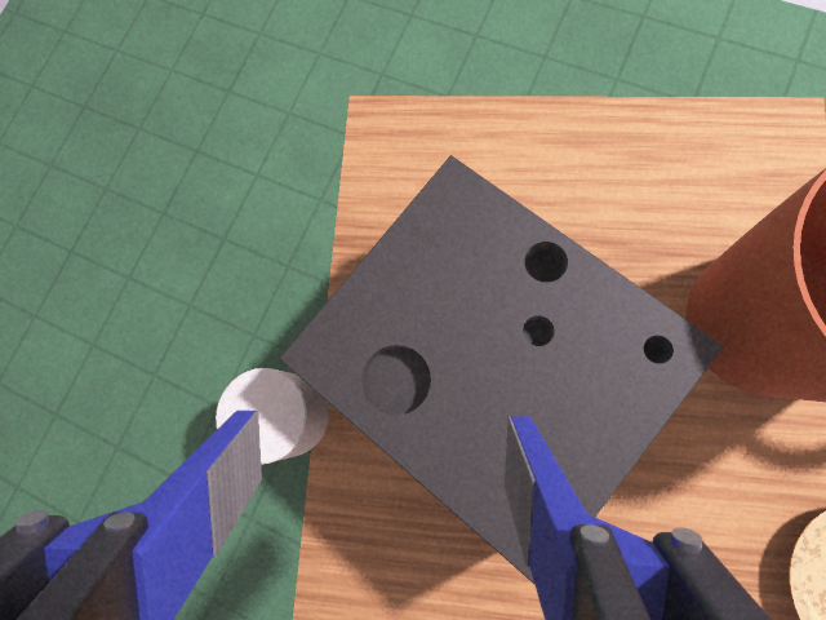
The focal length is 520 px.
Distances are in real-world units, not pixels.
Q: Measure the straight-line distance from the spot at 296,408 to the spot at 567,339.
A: Approximately 0.13 metres
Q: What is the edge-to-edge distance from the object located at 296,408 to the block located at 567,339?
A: Approximately 0.01 metres
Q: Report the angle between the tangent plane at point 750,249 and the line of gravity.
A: Approximately 4 degrees
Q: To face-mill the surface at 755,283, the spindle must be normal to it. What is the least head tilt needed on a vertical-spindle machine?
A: Approximately 87 degrees
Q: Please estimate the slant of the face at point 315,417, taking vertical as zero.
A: Approximately 0 degrees
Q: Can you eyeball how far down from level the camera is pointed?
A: Approximately 77 degrees
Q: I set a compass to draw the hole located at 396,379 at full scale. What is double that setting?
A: Approximately 0.03 metres
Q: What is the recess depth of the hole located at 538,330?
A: Approximately 0.01 metres
